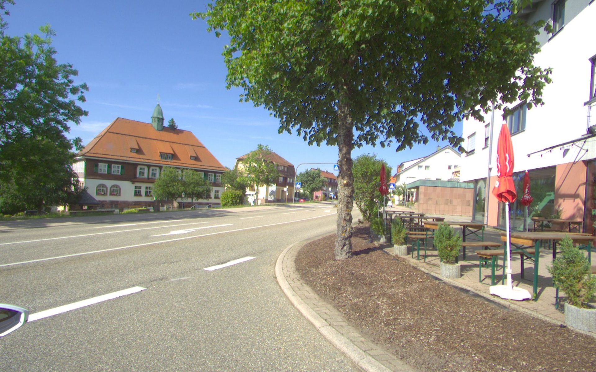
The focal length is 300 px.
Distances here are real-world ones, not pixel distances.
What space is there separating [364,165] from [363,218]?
282cm

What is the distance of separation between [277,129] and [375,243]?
4149mm

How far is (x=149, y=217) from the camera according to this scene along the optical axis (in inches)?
675

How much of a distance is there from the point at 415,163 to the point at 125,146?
58503 millimetres

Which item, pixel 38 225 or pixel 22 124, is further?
pixel 22 124

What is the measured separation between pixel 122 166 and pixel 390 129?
59.9 meters

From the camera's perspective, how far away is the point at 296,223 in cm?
1713

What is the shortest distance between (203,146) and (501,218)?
6601 centimetres

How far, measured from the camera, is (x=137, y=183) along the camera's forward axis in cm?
5812

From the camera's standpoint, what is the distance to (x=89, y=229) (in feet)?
37.7

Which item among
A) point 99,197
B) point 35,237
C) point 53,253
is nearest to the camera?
point 53,253

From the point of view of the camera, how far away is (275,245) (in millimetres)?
9528

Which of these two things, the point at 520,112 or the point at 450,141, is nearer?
the point at 450,141

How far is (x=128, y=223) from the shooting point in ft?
45.8

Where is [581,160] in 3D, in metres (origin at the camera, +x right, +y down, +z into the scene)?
(8.38, -0.89, 9.01)

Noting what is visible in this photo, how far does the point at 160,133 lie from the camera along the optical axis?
65.8 metres

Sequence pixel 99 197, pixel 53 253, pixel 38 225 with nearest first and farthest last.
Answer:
pixel 53 253, pixel 38 225, pixel 99 197

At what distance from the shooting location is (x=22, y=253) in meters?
7.24

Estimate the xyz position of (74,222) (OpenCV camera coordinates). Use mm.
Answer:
(-9870, 1319, 13438)

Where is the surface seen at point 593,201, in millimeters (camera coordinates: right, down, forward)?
(8578, 260, 8872)

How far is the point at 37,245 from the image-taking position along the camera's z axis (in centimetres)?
825

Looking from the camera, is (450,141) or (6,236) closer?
(450,141)

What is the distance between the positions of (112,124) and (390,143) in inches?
2553
